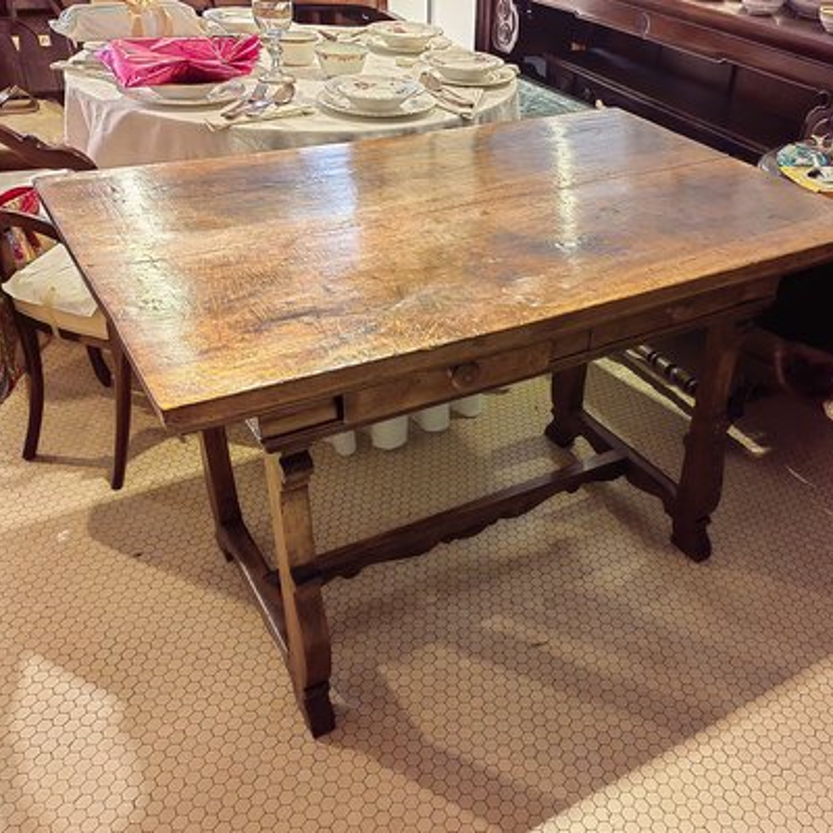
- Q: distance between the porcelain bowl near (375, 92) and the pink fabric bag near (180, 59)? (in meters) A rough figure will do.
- 0.4 m
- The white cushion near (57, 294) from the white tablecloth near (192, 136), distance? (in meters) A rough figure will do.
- 0.4 m
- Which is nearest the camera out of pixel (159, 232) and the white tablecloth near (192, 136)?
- pixel (159, 232)
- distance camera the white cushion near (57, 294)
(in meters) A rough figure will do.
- 2.4 m
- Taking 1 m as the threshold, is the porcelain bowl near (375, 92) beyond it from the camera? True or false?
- true
